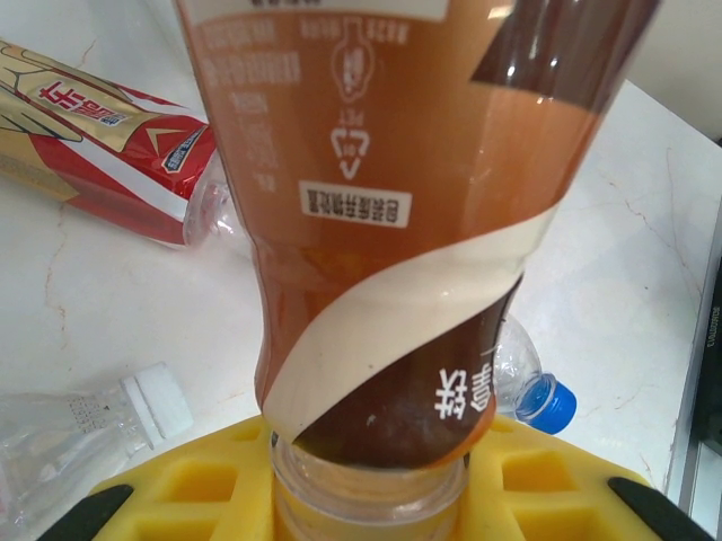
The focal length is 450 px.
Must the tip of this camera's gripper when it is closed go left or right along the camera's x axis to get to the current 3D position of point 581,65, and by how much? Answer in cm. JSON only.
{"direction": "right", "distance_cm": 2.1}

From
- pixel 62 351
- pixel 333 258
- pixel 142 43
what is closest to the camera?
pixel 333 258

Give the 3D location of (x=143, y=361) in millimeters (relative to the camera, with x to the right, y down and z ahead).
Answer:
(-112, 47, 226)

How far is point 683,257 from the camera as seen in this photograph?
1.281 ft

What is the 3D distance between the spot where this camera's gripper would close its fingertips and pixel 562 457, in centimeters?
3.9

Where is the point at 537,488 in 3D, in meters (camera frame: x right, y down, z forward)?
(0.025, 0.031, 0.063)

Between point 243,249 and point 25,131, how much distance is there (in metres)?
0.118

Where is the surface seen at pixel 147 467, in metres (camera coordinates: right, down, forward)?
(-0.033, 0.030, 0.067)

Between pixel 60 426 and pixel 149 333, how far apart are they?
3.03 inches

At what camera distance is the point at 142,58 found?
0.311m

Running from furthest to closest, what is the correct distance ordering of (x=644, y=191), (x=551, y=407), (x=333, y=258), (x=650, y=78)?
(x=650, y=78) → (x=644, y=191) → (x=551, y=407) → (x=333, y=258)

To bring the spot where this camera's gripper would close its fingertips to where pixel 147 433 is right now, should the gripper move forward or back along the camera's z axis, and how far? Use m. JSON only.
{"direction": "forward", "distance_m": 0.082}

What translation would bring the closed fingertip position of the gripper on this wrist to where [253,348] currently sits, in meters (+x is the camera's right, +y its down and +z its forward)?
(-0.061, 0.009, 0.152)

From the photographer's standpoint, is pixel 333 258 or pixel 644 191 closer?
pixel 333 258

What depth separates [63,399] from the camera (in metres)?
0.169

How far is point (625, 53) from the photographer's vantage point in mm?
47

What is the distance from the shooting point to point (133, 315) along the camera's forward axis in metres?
0.234

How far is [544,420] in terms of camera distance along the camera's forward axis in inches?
9.47

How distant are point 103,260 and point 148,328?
4.7 cm

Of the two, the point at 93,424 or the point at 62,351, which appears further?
the point at 62,351

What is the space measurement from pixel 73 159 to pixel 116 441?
0.419 ft

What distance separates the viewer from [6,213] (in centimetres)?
23.7

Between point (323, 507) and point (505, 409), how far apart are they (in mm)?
224

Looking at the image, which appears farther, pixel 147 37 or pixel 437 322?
pixel 147 37

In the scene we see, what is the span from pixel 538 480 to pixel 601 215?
0.375 meters

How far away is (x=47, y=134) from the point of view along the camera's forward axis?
0.200 metres

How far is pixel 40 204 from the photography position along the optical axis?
0.245 meters
